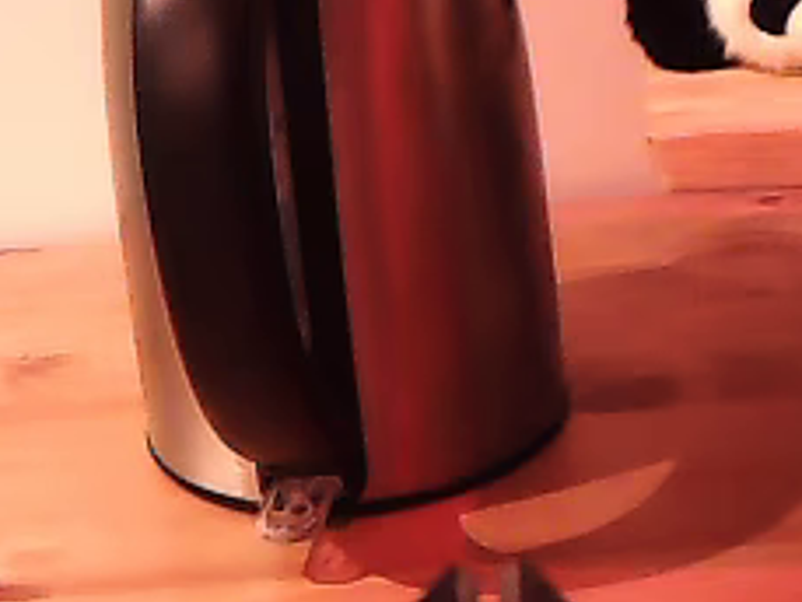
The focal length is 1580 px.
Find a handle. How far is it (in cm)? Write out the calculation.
Pixel: (225, 68)
Opposite edges: (146, 173), (328, 158)
Size in the image = sqrt((328 - 146)^2 + (173 - 158)^2) = 183 px
Actual size: about 4.8 cm
Distance from the camera = focal length * actual size / size in the image = 1580 * 4.8 / 183 = 41.4 cm
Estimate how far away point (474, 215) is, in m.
0.492
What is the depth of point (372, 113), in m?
0.460
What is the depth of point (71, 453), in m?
0.594
